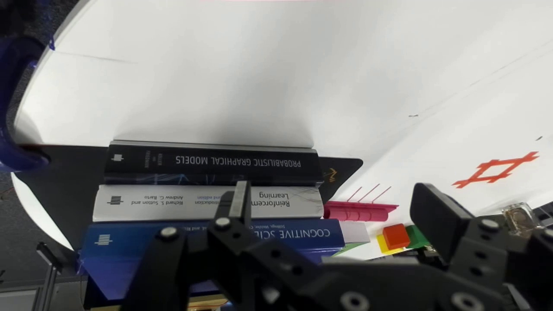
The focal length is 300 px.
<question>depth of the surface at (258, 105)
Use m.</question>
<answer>~0.301 m</answer>
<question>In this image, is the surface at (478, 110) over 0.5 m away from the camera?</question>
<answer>No</answer>
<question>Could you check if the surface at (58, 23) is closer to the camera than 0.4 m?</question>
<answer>No</answer>
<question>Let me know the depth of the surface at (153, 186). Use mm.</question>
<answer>~301 mm</answer>
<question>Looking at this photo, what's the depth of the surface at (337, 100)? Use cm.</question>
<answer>~31.4 cm</answer>
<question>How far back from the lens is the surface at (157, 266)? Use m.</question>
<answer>~0.090 m</answer>
